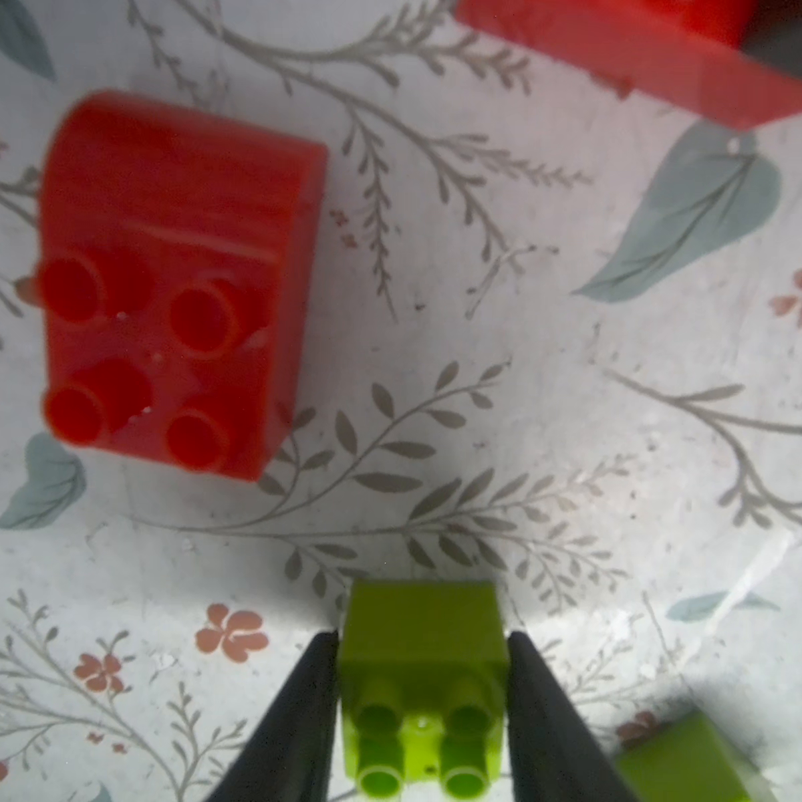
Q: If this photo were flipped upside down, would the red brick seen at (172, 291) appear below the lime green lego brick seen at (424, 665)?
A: yes
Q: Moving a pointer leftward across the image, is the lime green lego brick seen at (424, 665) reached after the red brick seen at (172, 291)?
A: no
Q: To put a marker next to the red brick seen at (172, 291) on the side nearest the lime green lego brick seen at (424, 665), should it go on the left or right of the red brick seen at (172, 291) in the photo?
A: right
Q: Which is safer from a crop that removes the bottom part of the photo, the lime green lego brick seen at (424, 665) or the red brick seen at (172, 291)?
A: the red brick
